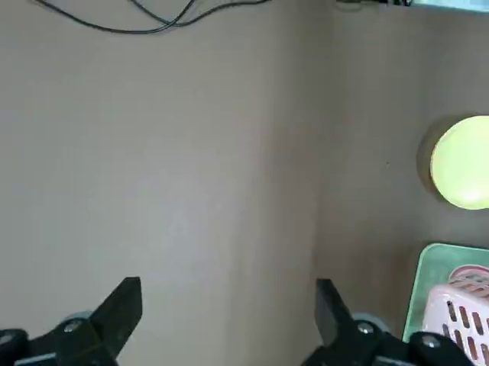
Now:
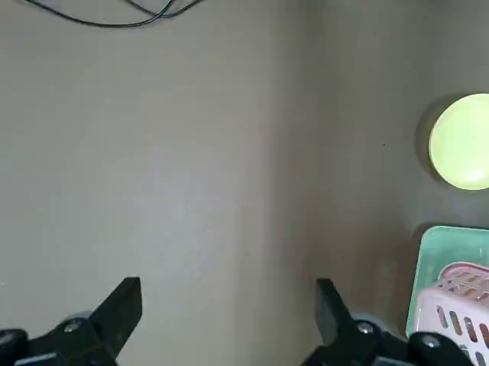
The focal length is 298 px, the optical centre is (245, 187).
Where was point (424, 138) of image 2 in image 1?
[426, 157]
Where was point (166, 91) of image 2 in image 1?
[175, 99]
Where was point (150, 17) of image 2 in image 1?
[162, 25]
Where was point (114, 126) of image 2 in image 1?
[120, 131]
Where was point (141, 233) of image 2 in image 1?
[142, 238]
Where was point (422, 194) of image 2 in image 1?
[422, 212]
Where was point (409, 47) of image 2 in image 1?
[415, 68]
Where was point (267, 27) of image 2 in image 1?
[277, 41]
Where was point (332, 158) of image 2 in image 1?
[335, 172]
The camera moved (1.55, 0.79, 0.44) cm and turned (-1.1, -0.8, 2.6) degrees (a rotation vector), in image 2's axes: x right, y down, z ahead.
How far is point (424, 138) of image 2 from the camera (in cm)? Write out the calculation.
Match in image 1: (426, 157)
Lens distortion: small
With the camera's turn undone = (426, 157) rotated by (1.1, 0.8, -2.6) degrees = (430, 143)
Shift in x = 430 - 424 = 6 px, too small to triangulate
Depth by eye: about 58.9 cm
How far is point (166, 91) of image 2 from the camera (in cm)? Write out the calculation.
Match in image 1: (175, 99)
Lens distortion: small
With the camera's turn undone = (175, 99) rotated by (1.1, 0.8, -2.6) degrees = (175, 96)
Shift in x = 175 - 166 = 9 px, too small to triangulate
Depth by eye: about 57.4 cm
